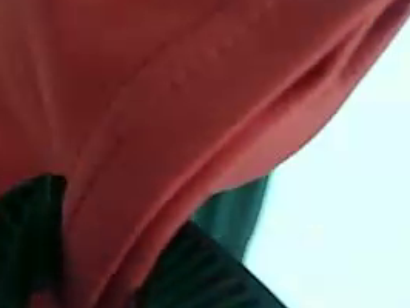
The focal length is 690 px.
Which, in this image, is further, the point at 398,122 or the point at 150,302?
the point at 398,122

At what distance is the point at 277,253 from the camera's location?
0.349 m

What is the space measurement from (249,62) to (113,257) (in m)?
0.036

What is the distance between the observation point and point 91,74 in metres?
0.110

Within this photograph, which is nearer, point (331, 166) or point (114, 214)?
point (114, 214)

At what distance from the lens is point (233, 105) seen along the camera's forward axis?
10.1 centimetres

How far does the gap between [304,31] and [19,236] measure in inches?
2.13

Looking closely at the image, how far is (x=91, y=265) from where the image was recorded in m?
0.107

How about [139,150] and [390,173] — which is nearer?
[139,150]

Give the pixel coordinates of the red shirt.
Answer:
[70, 24]

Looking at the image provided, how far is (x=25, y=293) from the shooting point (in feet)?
0.356

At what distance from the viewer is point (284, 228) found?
0.350 m

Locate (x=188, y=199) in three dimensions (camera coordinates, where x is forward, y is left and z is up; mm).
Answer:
(107, 2, -7)

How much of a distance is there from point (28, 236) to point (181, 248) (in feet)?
0.082

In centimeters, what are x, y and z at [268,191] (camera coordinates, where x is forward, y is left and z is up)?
(34.2, -3.0, -1.8)

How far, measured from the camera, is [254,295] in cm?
10.1

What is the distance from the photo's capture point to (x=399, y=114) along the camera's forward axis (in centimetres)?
37.1
